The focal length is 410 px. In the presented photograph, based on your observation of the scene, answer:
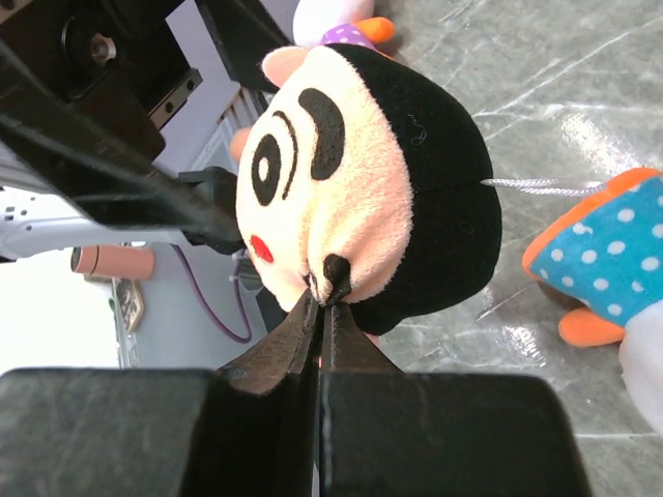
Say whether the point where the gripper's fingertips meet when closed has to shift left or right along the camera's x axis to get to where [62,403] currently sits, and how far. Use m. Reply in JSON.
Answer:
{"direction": "left", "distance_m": 0.016}

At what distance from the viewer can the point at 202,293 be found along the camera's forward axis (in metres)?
0.66

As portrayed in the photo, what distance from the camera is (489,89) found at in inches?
15.25

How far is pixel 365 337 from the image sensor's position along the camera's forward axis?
0.313 feet

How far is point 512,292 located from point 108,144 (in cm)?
30.8

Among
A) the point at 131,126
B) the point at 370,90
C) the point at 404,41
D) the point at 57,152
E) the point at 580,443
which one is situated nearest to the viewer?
the point at 370,90

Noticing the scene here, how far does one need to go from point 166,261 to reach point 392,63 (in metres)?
0.75

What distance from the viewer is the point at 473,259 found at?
0.13 metres

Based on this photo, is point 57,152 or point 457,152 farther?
point 57,152

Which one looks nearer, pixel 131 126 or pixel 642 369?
pixel 131 126

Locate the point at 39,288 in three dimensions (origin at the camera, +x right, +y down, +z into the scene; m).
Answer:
(-0.641, 0.090, 0.862)

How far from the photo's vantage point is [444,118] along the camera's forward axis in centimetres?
12.2

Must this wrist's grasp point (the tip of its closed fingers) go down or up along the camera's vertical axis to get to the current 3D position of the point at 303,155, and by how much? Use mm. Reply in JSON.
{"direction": "up", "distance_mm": 45}

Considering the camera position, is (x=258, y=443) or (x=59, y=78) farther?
(x=59, y=78)

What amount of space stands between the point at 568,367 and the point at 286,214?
0.911 ft

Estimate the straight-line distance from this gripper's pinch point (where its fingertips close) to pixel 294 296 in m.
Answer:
0.01

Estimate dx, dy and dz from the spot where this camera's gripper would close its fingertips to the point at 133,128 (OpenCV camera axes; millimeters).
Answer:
(-100, -78, 57)

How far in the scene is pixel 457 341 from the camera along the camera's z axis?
36.6 cm

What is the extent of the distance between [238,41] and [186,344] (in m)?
0.57

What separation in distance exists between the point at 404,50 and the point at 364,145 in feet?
1.36

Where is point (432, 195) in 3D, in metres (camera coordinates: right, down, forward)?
(0.027, -0.015, 0.118)

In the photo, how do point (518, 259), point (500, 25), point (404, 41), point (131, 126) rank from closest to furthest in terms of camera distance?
point (131, 126)
point (518, 259)
point (500, 25)
point (404, 41)

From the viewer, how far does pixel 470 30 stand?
413 millimetres

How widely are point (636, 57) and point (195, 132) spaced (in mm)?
653

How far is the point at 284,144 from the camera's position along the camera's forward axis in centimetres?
12.4

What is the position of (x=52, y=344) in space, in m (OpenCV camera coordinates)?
(-0.578, 0.198, 0.811)

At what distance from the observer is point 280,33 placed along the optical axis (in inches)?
8.05
